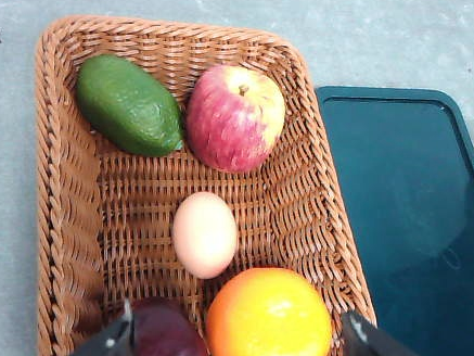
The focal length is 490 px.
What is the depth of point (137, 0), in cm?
45.5
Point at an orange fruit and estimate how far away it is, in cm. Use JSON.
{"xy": [267, 320], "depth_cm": 28.6}
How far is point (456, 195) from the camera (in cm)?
45.7
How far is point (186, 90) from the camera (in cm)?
40.2
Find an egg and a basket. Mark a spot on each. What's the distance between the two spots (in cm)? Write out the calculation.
Egg: pixel (204, 226), depth ≈ 32.5 cm
Basket: pixel (107, 201), depth ≈ 35.4 cm
Gap across the image ≈ 7.4 cm
Depth gap = 35.4 − 32.5 = 2.9 cm
Total distance = √(gap across the image² + depth gap²) = √(7.4² + 2.9²) = 7.9 cm
